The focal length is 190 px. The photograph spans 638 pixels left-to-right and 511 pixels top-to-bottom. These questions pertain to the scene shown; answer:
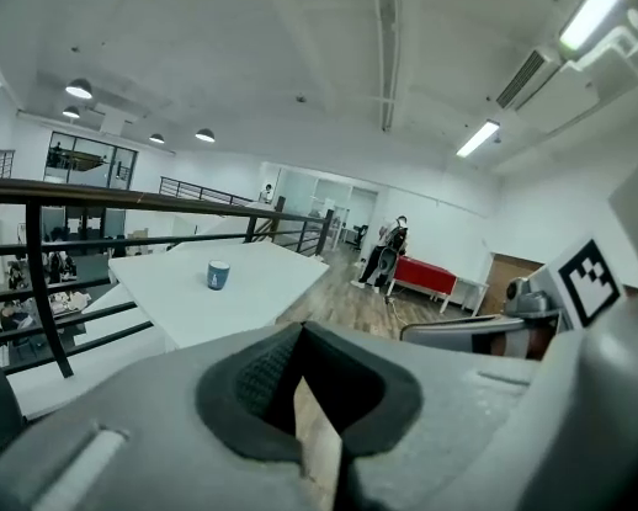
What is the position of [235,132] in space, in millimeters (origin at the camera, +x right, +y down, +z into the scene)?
(-2258, -3366, 4129)

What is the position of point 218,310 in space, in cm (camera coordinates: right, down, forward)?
(-30.7, 17.9, 52.4)

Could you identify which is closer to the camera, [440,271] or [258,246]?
[258,246]

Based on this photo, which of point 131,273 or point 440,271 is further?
point 440,271

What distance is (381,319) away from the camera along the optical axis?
2.581 m

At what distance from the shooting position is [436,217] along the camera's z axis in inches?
156.28

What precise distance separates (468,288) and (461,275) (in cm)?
40.1

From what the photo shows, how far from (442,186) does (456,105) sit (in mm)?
1885

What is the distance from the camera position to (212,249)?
97.0 cm

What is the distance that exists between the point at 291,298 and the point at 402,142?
4568 millimetres

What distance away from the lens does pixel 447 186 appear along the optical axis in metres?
3.733

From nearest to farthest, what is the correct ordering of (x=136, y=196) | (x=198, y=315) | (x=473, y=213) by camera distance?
(x=198, y=315)
(x=136, y=196)
(x=473, y=213)

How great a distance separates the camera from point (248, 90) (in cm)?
305.8

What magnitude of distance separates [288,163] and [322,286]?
3158 millimetres

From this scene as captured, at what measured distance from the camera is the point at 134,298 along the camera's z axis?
0.395 meters

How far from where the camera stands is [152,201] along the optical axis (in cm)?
64.3

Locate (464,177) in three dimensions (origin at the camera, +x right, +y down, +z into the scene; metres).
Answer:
(3.506, -1.733, 3.599)

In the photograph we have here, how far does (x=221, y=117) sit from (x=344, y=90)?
3.637 metres

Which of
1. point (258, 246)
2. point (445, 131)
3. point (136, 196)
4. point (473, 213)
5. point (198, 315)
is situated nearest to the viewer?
point (198, 315)

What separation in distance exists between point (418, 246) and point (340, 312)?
285.5 centimetres

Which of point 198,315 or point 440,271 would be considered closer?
point 198,315

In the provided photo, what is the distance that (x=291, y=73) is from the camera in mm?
2422

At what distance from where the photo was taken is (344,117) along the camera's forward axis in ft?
12.372
